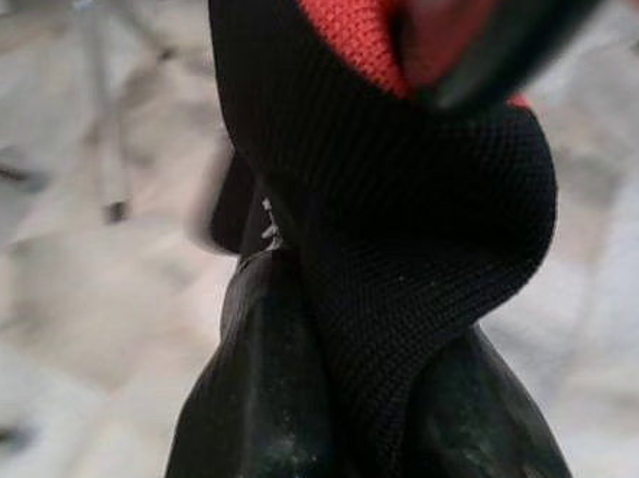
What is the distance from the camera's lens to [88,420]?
764 millimetres

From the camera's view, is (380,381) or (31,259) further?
(31,259)

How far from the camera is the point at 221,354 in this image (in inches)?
2.48

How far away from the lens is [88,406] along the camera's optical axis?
77.3 cm

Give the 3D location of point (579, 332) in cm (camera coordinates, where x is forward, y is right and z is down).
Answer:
(84.7, 37.3, 13.5)

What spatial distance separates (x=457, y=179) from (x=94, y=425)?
80.9 centimetres

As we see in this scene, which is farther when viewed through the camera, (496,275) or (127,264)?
(127,264)

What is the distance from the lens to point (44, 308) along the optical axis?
84.0 cm

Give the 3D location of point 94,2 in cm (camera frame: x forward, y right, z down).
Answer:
(82.1, -32.2, -34.0)

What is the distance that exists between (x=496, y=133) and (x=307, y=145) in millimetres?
19

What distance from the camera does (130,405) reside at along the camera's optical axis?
0.775 meters

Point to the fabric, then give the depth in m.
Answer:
[396, 267], 0.061 m

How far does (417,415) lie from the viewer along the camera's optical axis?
0.056m

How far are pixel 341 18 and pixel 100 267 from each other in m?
0.891

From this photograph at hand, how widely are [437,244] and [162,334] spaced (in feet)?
2.655

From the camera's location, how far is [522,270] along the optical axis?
0.208 feet

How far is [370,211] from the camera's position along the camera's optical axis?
0.200ft
